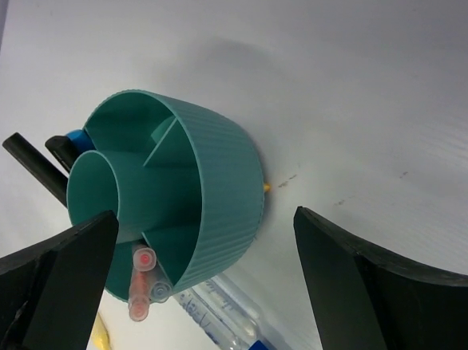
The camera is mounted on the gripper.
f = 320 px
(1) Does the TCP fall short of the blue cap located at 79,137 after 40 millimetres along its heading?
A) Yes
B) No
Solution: A
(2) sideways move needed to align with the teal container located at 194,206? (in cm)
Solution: left: 1.1 centimetres
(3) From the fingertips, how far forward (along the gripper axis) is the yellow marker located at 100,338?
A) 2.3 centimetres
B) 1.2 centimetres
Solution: B
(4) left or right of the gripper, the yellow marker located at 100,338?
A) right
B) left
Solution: B
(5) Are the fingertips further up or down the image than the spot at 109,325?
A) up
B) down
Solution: A
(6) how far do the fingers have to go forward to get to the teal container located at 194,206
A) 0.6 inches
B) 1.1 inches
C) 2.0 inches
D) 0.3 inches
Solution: C
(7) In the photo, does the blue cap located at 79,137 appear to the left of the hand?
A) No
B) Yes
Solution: B
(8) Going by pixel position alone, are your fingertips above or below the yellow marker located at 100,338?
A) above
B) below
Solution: A
